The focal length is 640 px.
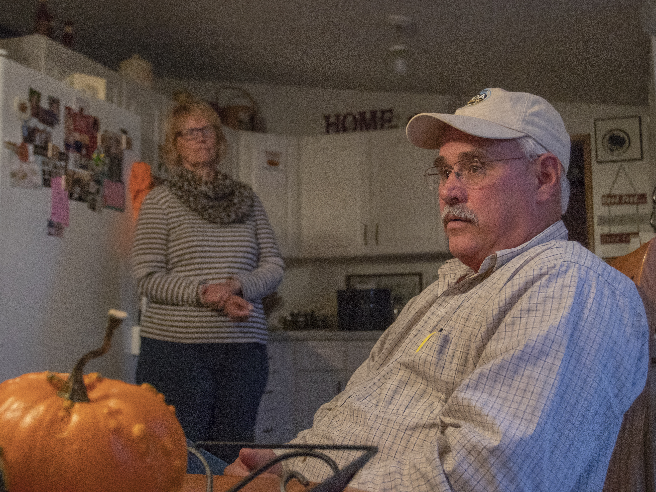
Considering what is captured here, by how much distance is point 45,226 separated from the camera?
6.84ft

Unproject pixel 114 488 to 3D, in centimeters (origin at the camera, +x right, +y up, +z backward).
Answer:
(-12, -14, -37)

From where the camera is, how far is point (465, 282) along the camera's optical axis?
107cm

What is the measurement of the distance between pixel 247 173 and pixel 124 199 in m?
1.58

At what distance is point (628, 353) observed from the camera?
2.69ft

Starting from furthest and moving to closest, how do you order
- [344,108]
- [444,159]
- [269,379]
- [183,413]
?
[344,108], [269,379], [183,413], [444,159]

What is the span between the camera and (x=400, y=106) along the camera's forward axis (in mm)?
4251

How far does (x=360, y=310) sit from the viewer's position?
12.0ft

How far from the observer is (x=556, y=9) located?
2.49 m

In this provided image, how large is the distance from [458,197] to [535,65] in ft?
7.75

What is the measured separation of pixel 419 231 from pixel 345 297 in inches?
24.3

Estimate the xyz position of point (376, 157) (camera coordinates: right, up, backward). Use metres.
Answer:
(0.30, 0.55, -4.00)

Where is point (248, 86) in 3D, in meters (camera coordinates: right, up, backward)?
(-0.56, 1.12, -4.51)

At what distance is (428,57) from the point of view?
11.1ft

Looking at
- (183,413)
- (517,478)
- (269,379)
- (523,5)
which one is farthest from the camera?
(269,379)

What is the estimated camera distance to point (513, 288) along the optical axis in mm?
884

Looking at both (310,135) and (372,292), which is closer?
(372,292)

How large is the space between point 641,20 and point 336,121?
2429 millimetres

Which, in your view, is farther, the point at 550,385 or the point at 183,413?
the point at 183,413

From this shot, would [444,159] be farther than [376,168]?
No

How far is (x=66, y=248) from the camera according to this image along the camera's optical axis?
218cm

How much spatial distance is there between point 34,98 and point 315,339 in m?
2.04

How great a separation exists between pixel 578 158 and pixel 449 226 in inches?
141
